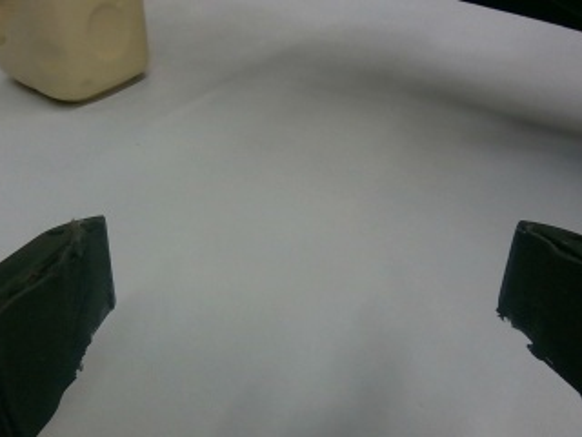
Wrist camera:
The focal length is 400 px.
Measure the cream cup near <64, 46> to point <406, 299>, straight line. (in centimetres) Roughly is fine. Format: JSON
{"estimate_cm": 23}

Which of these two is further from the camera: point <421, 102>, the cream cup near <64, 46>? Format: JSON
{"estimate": "point <421, 102>"}

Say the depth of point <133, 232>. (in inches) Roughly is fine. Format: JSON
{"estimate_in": 7}

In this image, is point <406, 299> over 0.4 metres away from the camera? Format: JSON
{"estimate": false}

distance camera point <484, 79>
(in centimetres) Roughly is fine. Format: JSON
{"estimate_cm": 35}

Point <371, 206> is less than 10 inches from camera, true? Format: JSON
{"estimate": true}

